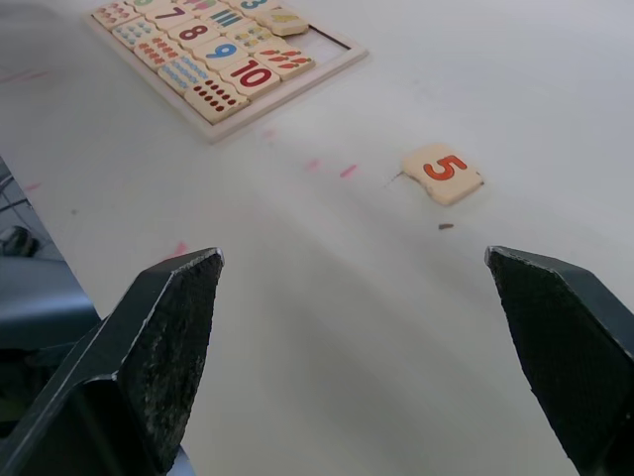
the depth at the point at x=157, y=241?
In this image, the depth of the point at x=157, y=241 is roughly 18.2 cm.
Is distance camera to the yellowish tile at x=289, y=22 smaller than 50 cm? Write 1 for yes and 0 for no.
1
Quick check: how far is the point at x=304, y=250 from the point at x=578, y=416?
The actual distance between the point at x=304, y=250 and the point at x=578, y=416 is close to 12.1 cm.
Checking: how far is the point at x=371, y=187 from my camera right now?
The scene depth at the point at x=371, y=187 is 19.2 cm.
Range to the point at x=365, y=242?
The depth of the point at x=365, y=242 is 17.4 cm.
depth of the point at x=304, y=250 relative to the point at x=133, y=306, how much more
The depth of the point at x=304, y=250 exceeds that of the point at x=133, y=306 by 10.9 cm.
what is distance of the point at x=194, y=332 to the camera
The distance from the camera to the point at x=194, y=332 is 8.1 cm.
